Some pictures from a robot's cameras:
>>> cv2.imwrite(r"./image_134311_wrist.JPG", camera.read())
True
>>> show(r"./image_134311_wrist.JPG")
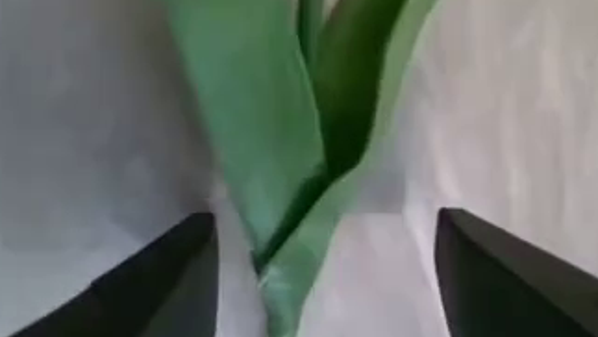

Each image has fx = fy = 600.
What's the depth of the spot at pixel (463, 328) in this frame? approx. 9.6 cm
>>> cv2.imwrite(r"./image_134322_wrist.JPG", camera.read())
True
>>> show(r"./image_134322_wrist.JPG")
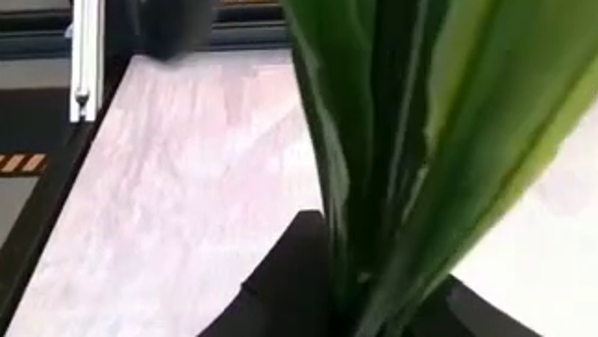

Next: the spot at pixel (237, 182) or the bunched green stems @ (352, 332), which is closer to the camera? the bunched green stems @ (352, 332)
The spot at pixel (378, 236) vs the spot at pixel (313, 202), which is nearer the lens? the spot at pixel (378, 236)
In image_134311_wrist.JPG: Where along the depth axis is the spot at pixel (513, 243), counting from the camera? approx. 9.2 cm
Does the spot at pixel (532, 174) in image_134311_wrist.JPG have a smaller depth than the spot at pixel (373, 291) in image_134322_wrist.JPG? no
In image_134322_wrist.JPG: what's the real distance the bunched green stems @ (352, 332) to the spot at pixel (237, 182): approx. 31.1 cm
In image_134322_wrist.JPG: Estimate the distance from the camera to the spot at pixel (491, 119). approx. 6.5 cm
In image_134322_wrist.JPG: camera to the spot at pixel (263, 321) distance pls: approx. 6.7 cm
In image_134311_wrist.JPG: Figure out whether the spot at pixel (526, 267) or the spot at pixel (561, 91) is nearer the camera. the spot at pixel (526, 267)
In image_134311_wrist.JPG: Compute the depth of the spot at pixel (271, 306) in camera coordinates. approx. 11.2 cm
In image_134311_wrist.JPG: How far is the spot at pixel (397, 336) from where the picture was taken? approx. 13.5 cm
